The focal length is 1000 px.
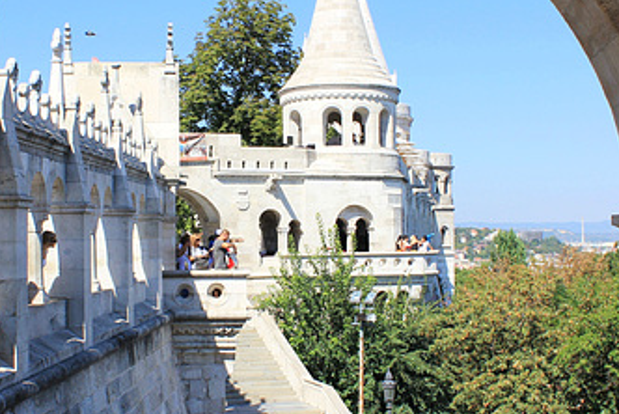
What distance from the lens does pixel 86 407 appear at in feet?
34.8

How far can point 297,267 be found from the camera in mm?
29207

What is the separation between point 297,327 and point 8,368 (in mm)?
19794

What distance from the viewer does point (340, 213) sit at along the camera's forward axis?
3831cm

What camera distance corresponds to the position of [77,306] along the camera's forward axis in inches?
435

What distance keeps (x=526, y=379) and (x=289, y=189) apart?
1626cm

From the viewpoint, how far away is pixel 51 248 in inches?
473

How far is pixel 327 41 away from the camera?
128 ft

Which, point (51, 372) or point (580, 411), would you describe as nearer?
point (51, 372)

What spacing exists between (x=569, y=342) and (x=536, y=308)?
1.84 metres

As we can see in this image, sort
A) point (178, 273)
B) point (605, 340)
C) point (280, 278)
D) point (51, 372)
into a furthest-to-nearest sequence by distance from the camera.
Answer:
point (280, 278)
point (605, 340)
point (178, 273)
point (51, 372)

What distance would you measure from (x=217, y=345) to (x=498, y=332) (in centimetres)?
1111

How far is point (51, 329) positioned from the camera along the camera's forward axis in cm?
1043

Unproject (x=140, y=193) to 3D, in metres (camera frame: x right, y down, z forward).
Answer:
(-2.82, -0.23, 16.47)

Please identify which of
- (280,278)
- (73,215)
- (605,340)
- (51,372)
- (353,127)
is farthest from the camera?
(353,127)

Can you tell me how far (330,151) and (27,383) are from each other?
98.6 ft

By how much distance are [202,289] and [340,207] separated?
21.1m

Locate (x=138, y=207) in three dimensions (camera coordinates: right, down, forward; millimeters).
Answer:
(-2856, 17, 16499)

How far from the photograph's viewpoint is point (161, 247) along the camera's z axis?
708 inches

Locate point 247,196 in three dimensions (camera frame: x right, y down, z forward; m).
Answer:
(-2.35, -0.38, 37.30)

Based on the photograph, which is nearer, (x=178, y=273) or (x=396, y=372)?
(x=178, y=273)

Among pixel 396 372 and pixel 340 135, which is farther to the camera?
pixel 340 135

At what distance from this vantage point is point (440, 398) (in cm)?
2655
